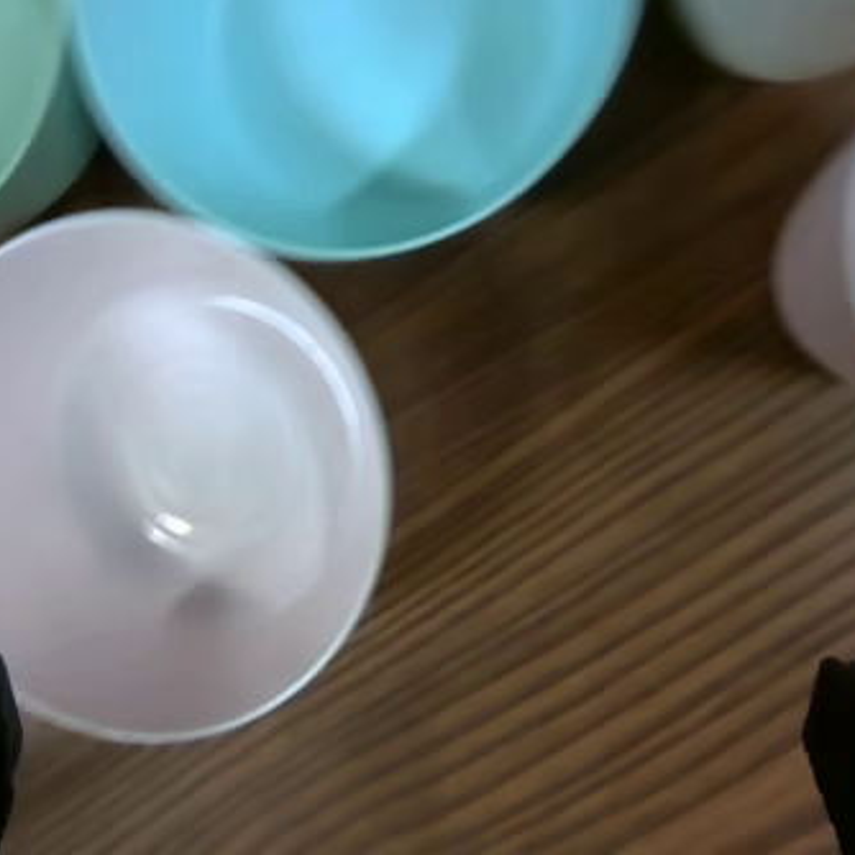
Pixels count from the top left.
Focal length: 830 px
Sideways distance, fingertips to the pale blue bowl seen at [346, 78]?
1. left: 2.3 cm
2. right: 2.3 cm
-> 1
How far does the pale blue bowl lie from the point of view of this shot?
1. 4.5 cm
2. 21.5 cm
3. 2.0 cm
4. 9.8 cm
-> 2
Do the fingers need to come up or go down in the wrist cam's view to aim at the pale blue bowl?
1. down
2. up
-> 2
